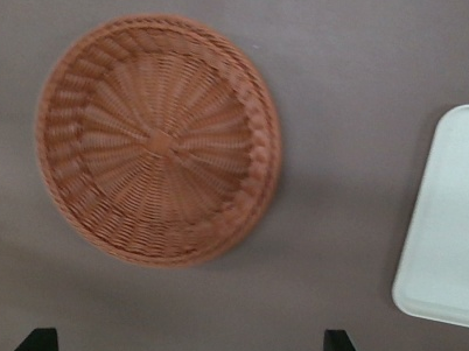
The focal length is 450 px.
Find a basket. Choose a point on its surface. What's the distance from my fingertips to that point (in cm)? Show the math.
Where the fingertips would meet: pixel (194, 336), depth ≈ 16.3 cm
Basket: pixel (159, 145), depth ≈ 56.4 cm
Ahead = object depth − fingertip depth = 56.4 − 16.3 = 40.1 cm
Right of the fingertips ≈ -7.4 cm
Down from the fingertips ≈ -11.0 cm
Straight-line distance = √(ahead² + right² + down²) = √(40.1² + (-7.4)² + (-11.0)²) = 42.2 cm
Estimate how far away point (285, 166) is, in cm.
55.7
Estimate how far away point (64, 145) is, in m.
0.563
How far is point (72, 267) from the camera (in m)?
0.635
